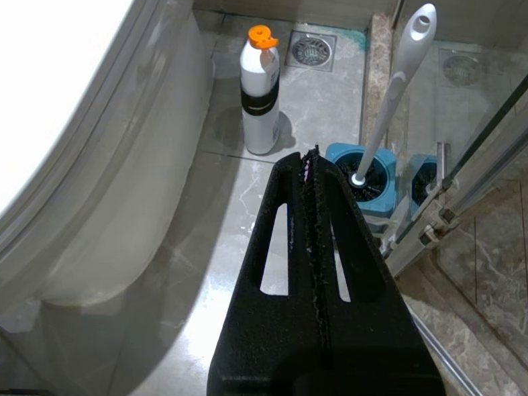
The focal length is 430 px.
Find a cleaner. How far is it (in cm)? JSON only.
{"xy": [259, 94], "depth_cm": 64.3}
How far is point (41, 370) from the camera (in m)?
0.655
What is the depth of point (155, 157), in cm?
65.3
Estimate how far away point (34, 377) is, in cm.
65.1
